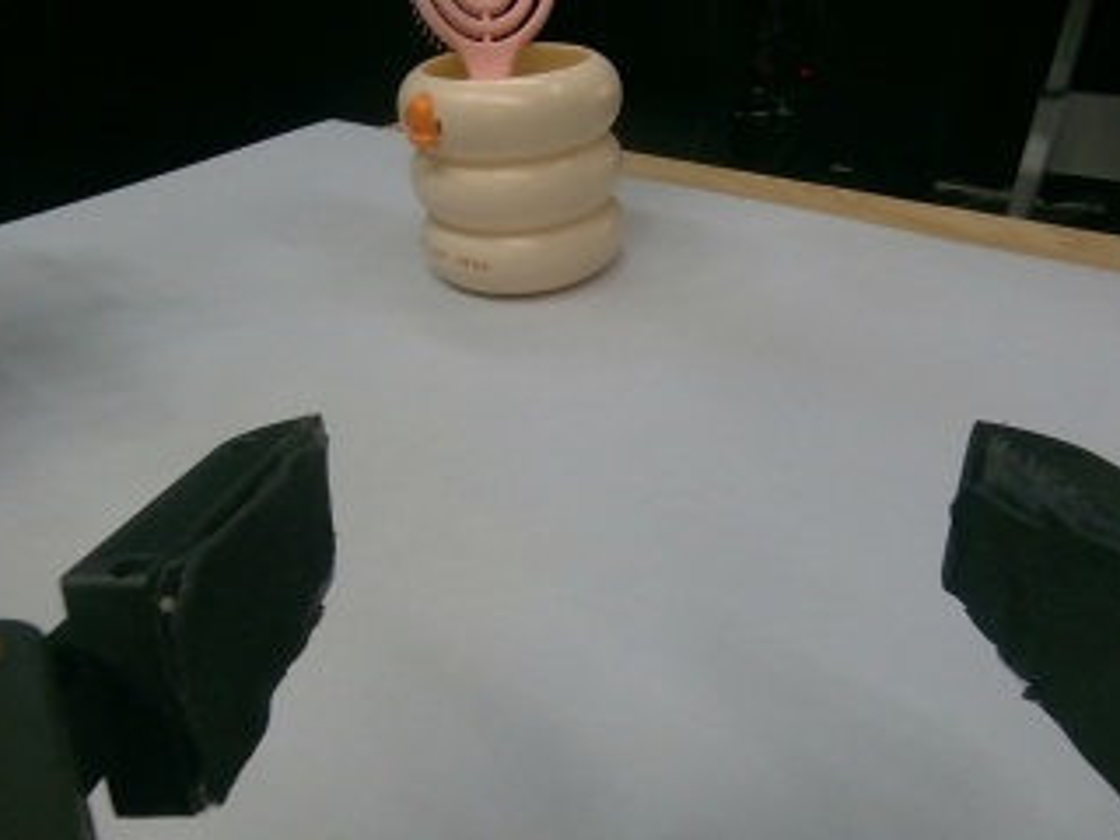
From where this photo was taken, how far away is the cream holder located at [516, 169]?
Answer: The depth is 330mm.
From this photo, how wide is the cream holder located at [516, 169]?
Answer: 95mm wide.
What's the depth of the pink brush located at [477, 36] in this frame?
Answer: About 339mm.
